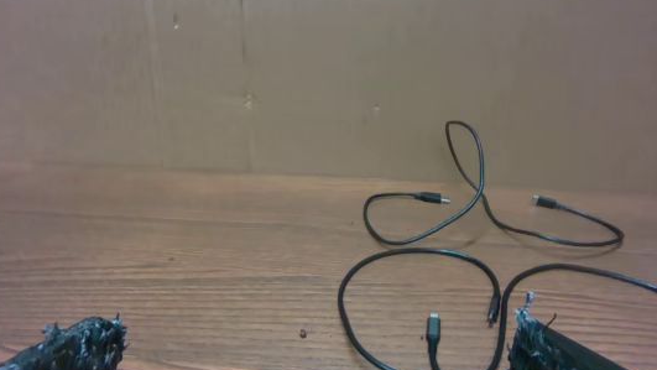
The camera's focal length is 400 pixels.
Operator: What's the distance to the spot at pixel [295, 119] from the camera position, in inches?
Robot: 24.0 inches
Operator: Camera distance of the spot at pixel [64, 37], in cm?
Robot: 59.1 centimetres
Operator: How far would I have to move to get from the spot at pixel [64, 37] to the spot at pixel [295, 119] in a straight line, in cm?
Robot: 36.6 centimetres
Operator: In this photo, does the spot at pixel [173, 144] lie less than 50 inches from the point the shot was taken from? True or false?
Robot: true
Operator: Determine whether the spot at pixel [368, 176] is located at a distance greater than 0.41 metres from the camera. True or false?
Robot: true
